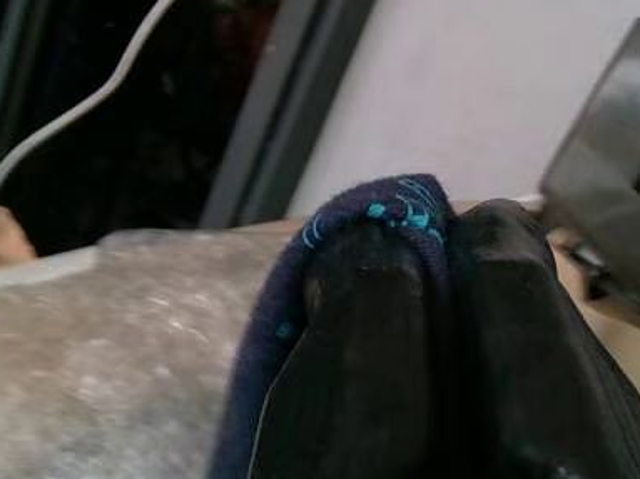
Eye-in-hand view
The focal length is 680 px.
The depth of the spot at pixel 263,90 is 765 mm.
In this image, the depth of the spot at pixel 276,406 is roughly 65 mm.
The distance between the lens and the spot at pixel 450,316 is 75 mm.
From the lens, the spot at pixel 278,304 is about 90 mm away.
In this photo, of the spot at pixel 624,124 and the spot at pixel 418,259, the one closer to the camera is the spot at pixel 418,259.
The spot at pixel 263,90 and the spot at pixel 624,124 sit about 457 mm from each other.
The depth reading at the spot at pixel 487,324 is 68 mm.
